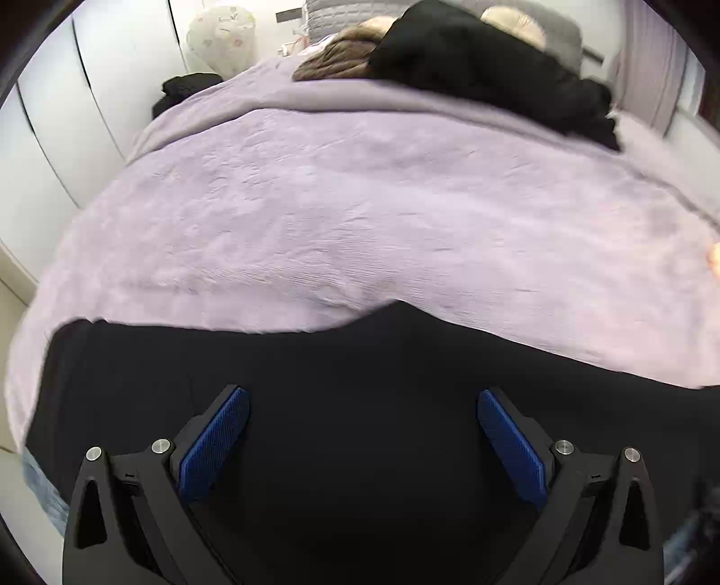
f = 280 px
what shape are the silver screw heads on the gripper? small and round
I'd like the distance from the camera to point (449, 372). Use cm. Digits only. 11.4
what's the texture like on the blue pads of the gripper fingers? finely ridged
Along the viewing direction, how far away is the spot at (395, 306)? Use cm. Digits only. 13.4
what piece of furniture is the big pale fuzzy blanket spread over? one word bed
